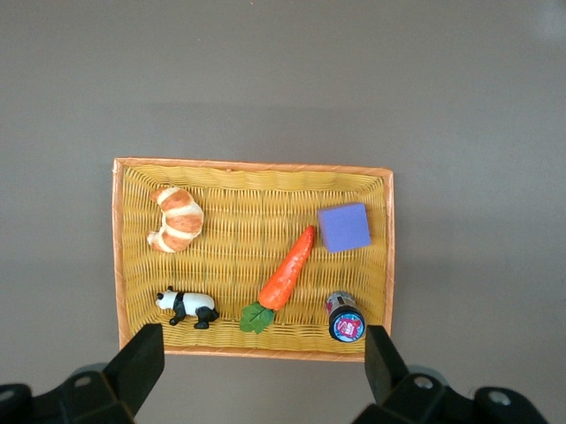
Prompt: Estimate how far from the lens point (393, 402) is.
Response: around 9.3 cm

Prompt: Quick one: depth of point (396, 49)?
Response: around 52.9 cm

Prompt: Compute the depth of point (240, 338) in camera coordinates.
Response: around 51.9 cm

